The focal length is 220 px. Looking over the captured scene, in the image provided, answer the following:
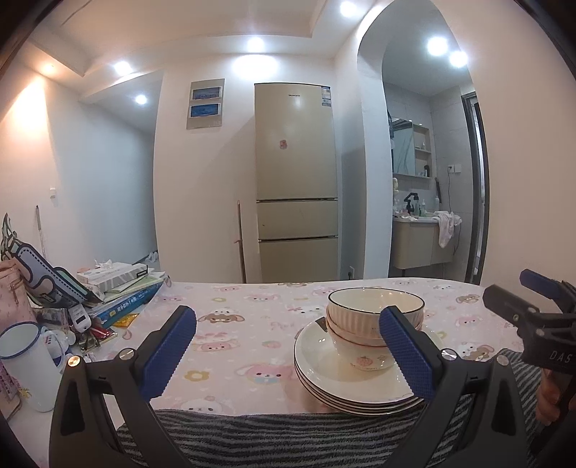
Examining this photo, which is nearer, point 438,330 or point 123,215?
point 438,330

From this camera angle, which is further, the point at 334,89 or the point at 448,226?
the point at 334,89

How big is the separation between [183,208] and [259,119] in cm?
99.1

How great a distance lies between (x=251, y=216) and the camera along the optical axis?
5.369 feet

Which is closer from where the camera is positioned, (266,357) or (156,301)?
(266,357)

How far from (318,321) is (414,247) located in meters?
1.634

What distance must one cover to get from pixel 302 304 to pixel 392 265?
152.1 centimetres

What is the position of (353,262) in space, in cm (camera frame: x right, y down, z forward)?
(54.3, 15.8, 176.7)

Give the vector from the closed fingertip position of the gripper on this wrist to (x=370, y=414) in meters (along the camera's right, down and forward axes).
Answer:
(0.081, 0.131, 0.025)

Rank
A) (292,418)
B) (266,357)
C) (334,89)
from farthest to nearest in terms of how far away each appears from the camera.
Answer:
(334,89), (266,357), (292,418)

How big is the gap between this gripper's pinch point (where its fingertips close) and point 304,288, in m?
0.463

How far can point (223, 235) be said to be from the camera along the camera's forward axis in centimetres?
179.5

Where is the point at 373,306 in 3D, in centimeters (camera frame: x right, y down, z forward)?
(11.2, 8.3, 26.6)

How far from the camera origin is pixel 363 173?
150.8 centimetres

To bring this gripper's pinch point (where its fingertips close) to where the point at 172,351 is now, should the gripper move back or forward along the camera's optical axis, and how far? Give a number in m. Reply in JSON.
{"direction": "back", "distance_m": 0.054}

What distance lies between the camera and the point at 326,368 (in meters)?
0.249

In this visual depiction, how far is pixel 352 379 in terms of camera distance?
22.0 centimetres

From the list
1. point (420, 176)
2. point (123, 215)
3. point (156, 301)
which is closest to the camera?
point (156, 301)

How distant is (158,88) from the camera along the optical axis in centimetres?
172.4

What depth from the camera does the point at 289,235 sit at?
1.383 m

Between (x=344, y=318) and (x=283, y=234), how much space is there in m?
1.180

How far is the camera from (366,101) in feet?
4.450

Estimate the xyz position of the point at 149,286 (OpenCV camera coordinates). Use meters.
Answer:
(-0.356, 0.111, 0.481)

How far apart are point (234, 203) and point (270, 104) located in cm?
85.3

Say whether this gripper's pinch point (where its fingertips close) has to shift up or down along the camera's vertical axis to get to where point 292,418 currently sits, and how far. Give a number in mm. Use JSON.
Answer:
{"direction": "down", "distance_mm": 139}

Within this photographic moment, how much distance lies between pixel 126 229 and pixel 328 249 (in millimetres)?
3107

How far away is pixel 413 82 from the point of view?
1625 mm
